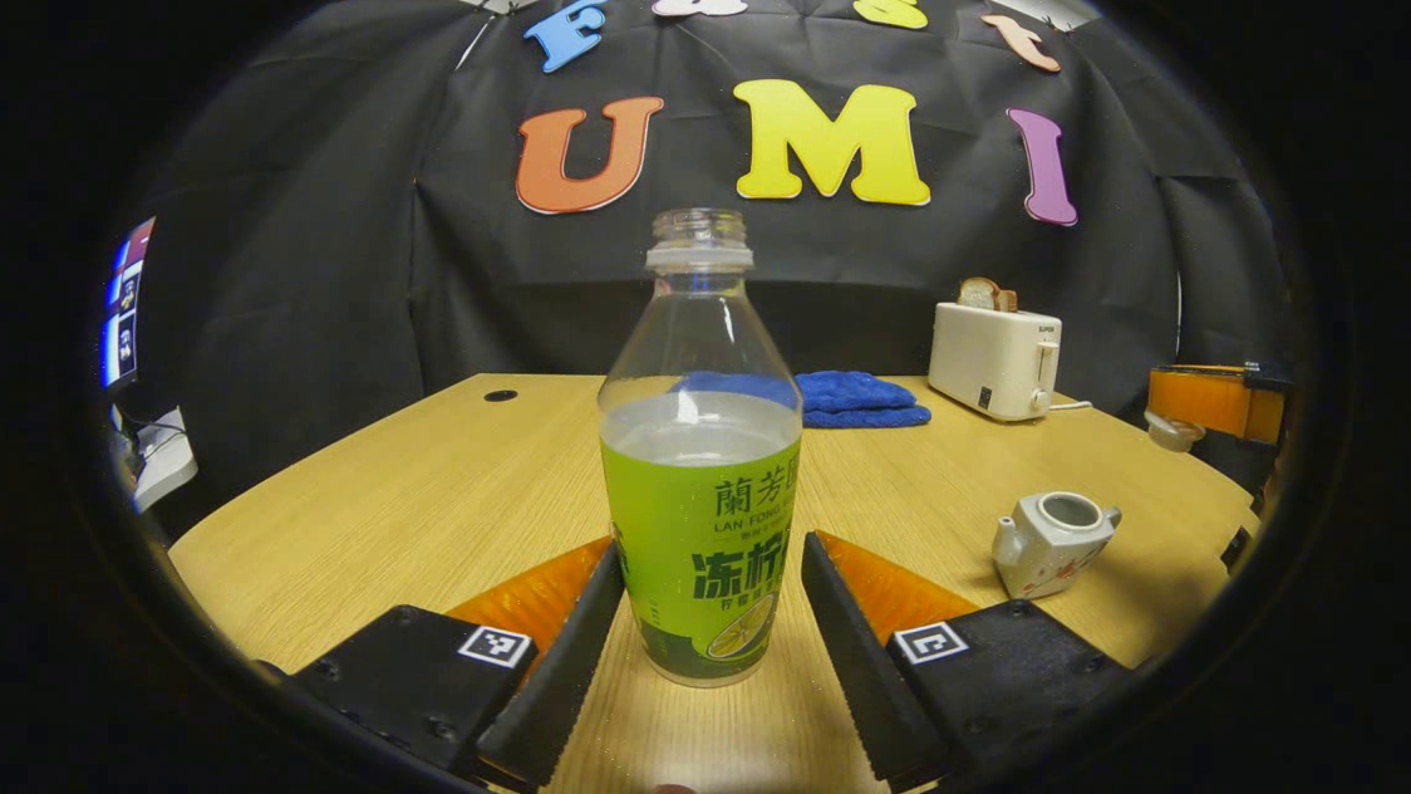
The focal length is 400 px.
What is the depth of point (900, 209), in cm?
55.2
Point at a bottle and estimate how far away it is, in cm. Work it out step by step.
Pixel: (696, 395)
Opposite edges: (601, 453), (799, 441)
Size in the image = sqrt((799 - 601)^2 + (453 - 441)^2) = 198 px
True size: about 5.6 cm
Distance from the camera = focal length * true size / size in the image = 400 * 5.6 / 198 = 11.3 cm
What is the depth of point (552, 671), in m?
0.062
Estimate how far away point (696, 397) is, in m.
0.103
